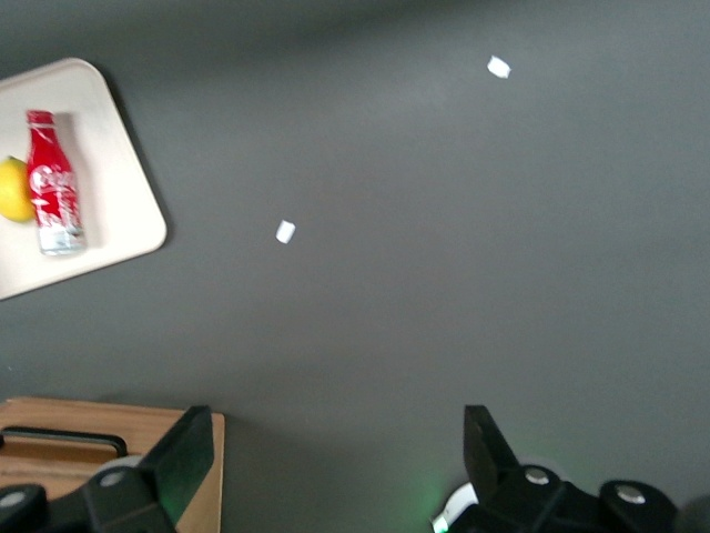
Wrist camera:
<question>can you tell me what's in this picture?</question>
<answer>a robot's black gripper fingers reach over a grey surface with a pale tray holding a red bottle and a yellow lemon, a wooden board-like item with a black handle, and two small white pieces.</answer>
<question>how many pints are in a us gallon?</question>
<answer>there are 8 pints in a us gallon.</answer>
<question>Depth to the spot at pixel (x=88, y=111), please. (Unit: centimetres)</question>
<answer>58.2 cm</answer>
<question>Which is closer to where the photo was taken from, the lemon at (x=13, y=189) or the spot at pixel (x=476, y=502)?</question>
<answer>the lemon at (x=13, y=189)</answer>
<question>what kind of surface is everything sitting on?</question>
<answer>a plain grey surface</answer>
